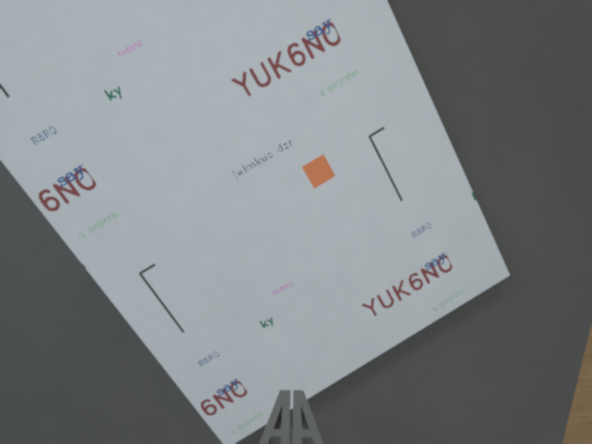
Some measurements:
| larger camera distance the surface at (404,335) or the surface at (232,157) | surface at (404,335) |
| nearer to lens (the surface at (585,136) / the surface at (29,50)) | surface at (29,50) |
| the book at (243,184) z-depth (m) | 0.15 |
